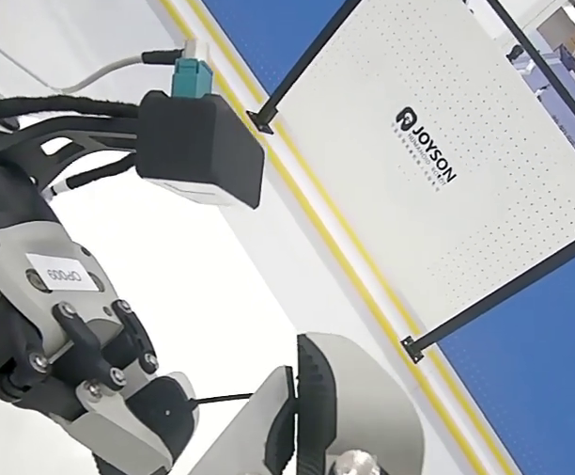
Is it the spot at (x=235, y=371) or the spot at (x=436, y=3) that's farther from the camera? the spot at (x=436, y=3)
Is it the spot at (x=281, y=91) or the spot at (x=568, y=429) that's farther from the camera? the spot at (x=281, y=91)
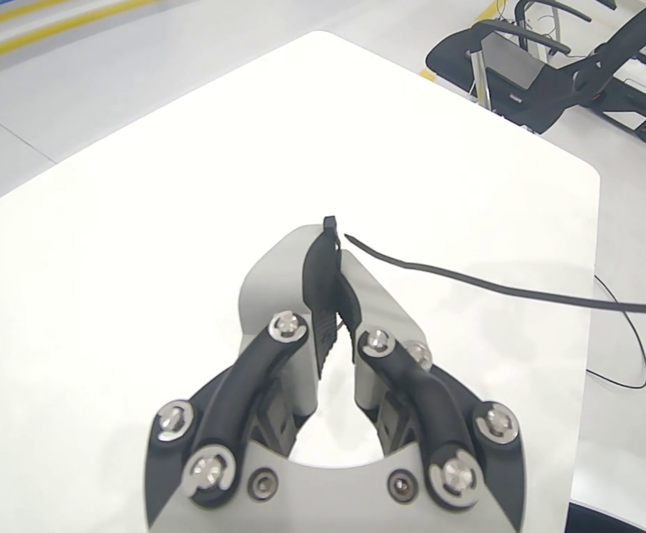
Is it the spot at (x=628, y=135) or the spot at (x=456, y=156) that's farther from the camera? the spot at (x=628, y=135)
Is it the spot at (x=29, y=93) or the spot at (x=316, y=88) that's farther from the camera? the spot at (x=29, y=93)
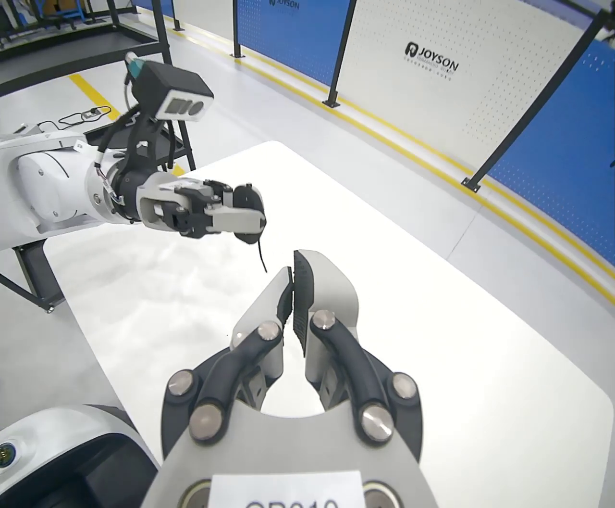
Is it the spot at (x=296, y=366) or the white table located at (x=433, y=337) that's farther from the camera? the white table located at (x=433, y=337)
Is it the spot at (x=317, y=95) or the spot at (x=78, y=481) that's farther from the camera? the spot at (x=317, y=95)
